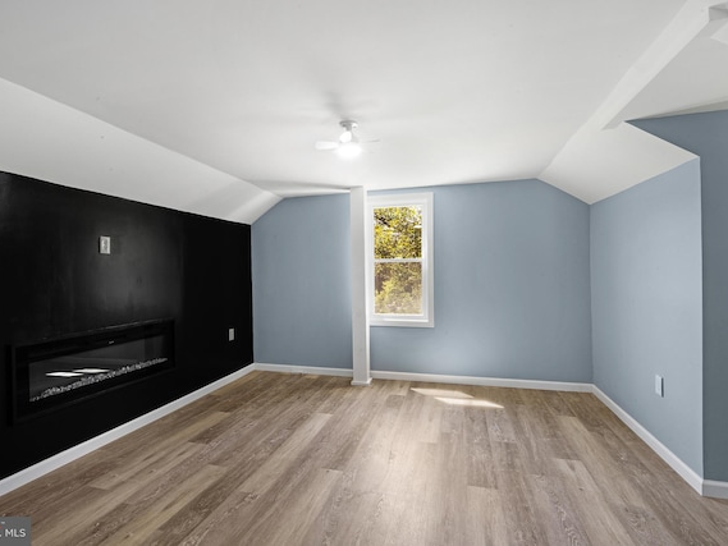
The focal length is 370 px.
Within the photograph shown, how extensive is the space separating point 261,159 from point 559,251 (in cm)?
322

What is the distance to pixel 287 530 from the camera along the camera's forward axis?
1.93m

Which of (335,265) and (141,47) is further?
(335,265)

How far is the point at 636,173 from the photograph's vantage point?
2.87 m

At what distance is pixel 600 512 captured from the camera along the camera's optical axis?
209 centimetres

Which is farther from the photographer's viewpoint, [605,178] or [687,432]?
[605,178]

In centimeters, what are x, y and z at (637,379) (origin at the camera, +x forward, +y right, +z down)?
(305, 219, 85)

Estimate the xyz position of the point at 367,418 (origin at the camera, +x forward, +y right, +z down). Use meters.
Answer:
(3.38, 0.03, 1.33)

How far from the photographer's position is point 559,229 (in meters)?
4.08

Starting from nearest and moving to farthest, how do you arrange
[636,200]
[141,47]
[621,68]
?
[141,47] → [621,68] → [636,200]

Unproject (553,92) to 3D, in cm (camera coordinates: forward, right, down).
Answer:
(210, 105, -100)

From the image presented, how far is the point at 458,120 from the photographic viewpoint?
244 cm

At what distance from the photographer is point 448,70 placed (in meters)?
1.82

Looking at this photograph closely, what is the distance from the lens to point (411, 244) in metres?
4.55

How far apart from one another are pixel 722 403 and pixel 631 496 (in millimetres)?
748

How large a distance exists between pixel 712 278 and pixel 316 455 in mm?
2748

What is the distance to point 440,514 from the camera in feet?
6.76

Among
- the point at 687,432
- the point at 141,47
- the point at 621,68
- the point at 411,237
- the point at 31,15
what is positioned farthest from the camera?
the point at 411,237

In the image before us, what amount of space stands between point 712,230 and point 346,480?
2.66 m

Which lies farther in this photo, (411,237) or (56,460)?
(411,237)

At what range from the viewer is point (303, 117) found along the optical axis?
2.30 m

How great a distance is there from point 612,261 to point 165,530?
399 centimetres

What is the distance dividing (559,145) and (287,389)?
11.8 feet
